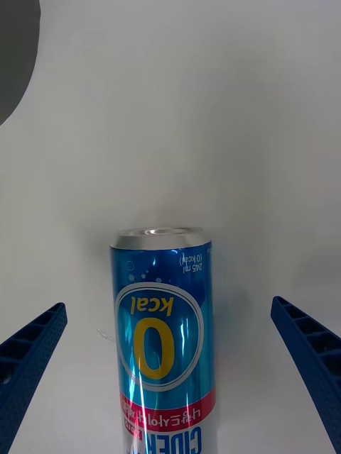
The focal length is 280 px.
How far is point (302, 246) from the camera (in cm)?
14.4
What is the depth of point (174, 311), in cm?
12.4
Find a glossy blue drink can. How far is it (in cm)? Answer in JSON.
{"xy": [163, 294], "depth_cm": 12.3}
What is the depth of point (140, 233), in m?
0.18
